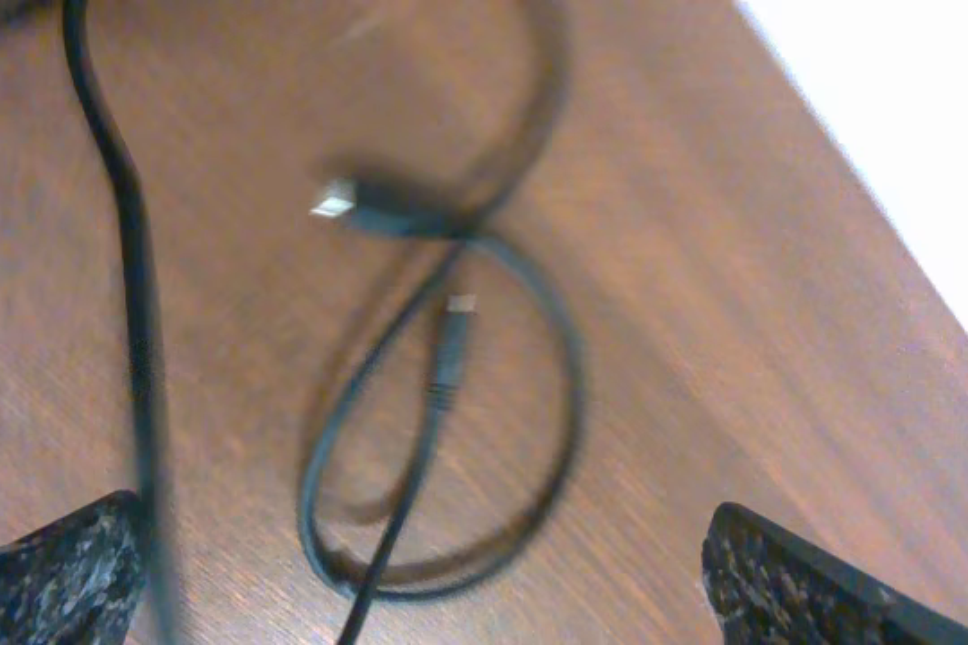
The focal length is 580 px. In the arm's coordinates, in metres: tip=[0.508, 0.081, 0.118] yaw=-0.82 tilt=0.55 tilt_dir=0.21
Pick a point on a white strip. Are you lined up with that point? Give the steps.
White strip: pixel (940, 144)
Going straight down, the gripper lands at: (334, 418)
Offset right in the picture ≈ 0.267 m
Offset up in the picture ≈ 0.119 m
Picture right, in the arm's axes = (cos(yaw), sin(yaw)) = (cos(-0.82), sin(-0.82)) = (0.682, -0.731)
Picture up, in the arm's axes = (-sin(yaw), cos(yaw)) = (0.731, 0.682)
Move = offset right × picture right + offset up × picture up = 0.267 × (0.682, -0.731) + 0.119 × (0.731, 0.682) = (0.269, -0.114) m
New position = tip + move = (0.508, 0.081) + (0.269, -0.114) = (0.777, -0.033) m
Distance to move = √(0.269² + (-0.114)²) = 0.292 m
Lined up (within 0.02 m)? 0.292 ≥ 0.02, so no
